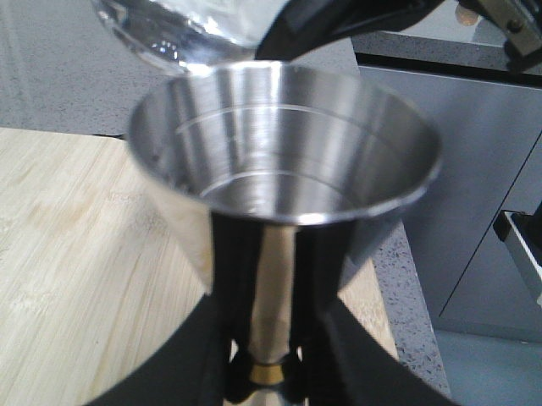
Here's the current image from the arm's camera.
<question>Compute the depth of the rigid steel jigger seen at x=284, y=161 in camera coordinates. [m] Roughly is fine.</question>
<answer>0.11 metres</answer>
<question>Depth of the point at x=268, y=90 from the viewer in m? Roughly is fine.</question>
<answer>0.10 metres</answer>
<question>Could you work out the distance between the point at x=3, y=16 and the rigid steel jigger seen at x=284, y=161 in m? Roughly is fine.</question>
<answer>0.62 metres</answer>
<question>What's the additional depth of the point at x=3, y=16 compared with the point at x=116, y=378 in m? Roughly is fine.</question>
<answer>0.40 metres</answer>
